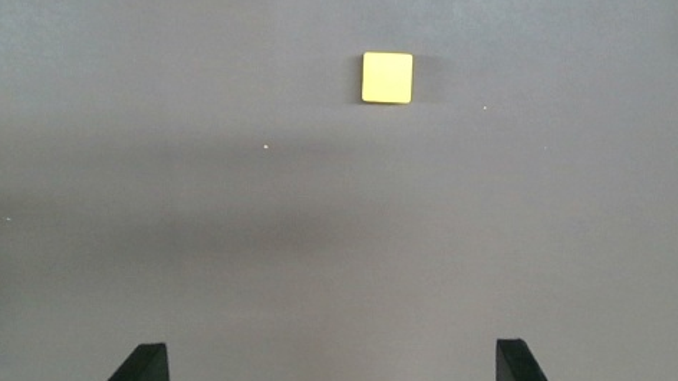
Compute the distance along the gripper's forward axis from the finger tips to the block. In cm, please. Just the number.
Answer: 41.2
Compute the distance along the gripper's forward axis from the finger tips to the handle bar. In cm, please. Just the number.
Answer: Not in frame.
